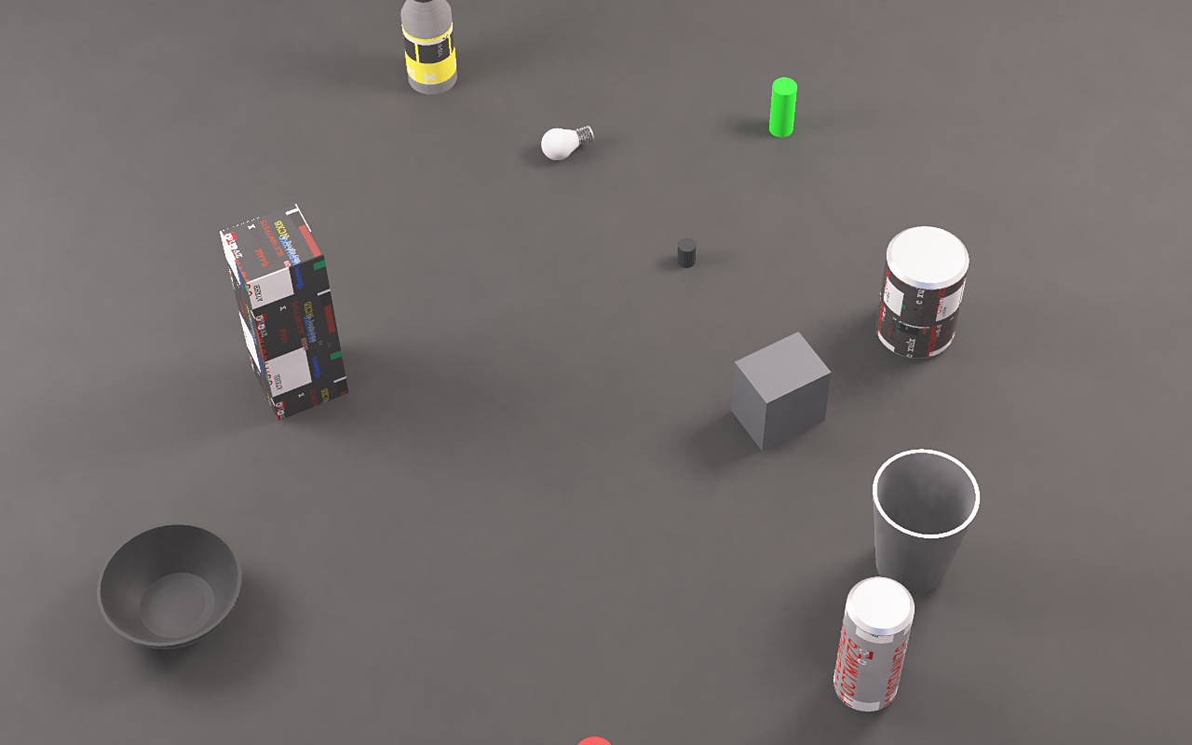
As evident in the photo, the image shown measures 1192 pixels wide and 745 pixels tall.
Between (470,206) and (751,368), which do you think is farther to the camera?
(470,206)

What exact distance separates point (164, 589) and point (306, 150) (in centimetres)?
52.4

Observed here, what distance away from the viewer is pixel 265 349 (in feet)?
5.92

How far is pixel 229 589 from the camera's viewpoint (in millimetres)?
1760

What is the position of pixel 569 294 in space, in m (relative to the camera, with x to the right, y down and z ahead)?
(-0.025, -0.074, 1.974)

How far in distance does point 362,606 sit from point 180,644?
0.522ft

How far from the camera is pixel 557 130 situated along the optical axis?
206.0cm

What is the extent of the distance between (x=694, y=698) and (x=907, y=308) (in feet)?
1.36

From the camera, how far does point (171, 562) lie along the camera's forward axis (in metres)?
1.79

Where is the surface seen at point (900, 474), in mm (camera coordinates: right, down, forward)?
(257, 86, 1741)

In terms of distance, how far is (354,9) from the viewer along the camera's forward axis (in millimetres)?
2214

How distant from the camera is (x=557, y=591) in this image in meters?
1.78

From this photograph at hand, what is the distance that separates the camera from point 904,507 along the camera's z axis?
1.78m

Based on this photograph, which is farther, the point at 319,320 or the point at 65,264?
the point at 65,264

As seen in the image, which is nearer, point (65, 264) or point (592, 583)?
point (592, 583)

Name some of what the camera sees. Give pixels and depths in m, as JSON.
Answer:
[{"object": "box", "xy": [286, 310], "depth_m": 1.779}, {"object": "can", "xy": [921, 291], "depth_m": 1.841}]

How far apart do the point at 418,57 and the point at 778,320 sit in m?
0.47

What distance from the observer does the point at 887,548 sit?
5.655 feet
